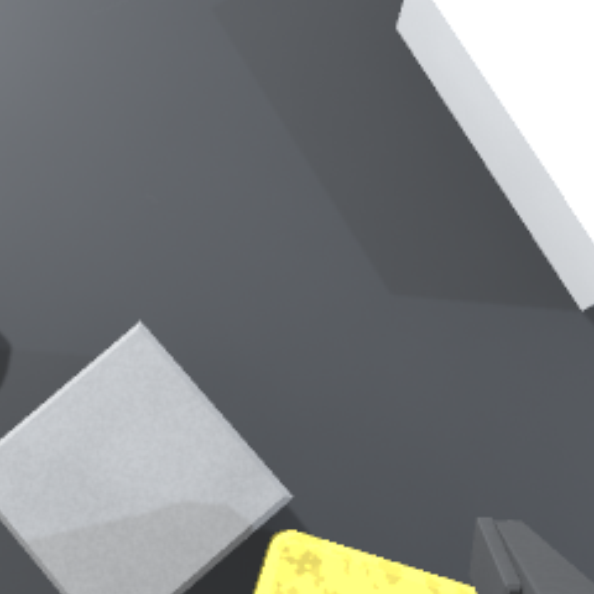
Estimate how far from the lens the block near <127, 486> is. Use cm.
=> 14.4 cm
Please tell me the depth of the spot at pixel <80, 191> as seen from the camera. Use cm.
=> 19.6 cm
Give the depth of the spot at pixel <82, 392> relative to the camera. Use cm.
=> 14.7 cm
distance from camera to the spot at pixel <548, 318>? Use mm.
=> 193 mm
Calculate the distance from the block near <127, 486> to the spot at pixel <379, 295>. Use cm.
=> 7.3 cm
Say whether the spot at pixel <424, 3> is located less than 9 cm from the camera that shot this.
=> nope
